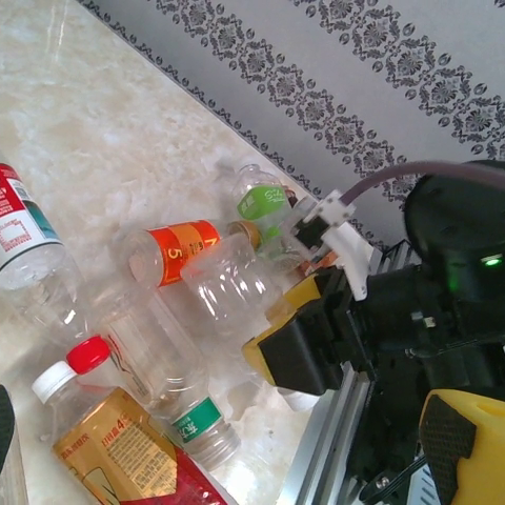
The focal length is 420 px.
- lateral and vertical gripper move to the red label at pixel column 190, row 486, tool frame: 1.7 cm to the left and 19.3 cm down.
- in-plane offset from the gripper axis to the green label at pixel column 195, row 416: 1.6 cm to the left and 18.7 cm down.
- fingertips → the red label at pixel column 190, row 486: 22.5 cm.
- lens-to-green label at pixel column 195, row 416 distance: 32.9 cm.
